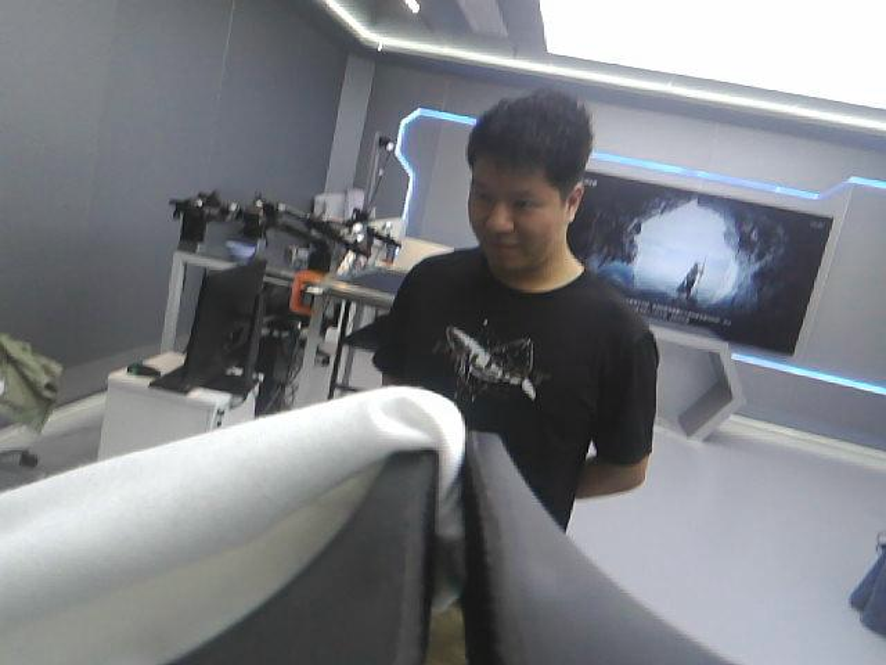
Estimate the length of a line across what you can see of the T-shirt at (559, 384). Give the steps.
Actual span ≈ 50.5 cm
Edges: (419, 263), (644, 457)
Span in pixels = √((644 - 419)² + (457 - 263)²) = 297 px
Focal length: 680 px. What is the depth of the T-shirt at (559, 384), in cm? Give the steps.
Depth = focal length × actual span / span in pixels = 680 × 50.5 / 297 = 115.6 cm
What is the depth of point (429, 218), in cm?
603.0
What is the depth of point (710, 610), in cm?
288.8
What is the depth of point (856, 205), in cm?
504.5
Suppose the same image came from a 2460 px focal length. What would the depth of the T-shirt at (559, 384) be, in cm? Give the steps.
Depth = focal length × actual span / span in pixels = 2460 × 50.5 / 297 = 418.3 cm
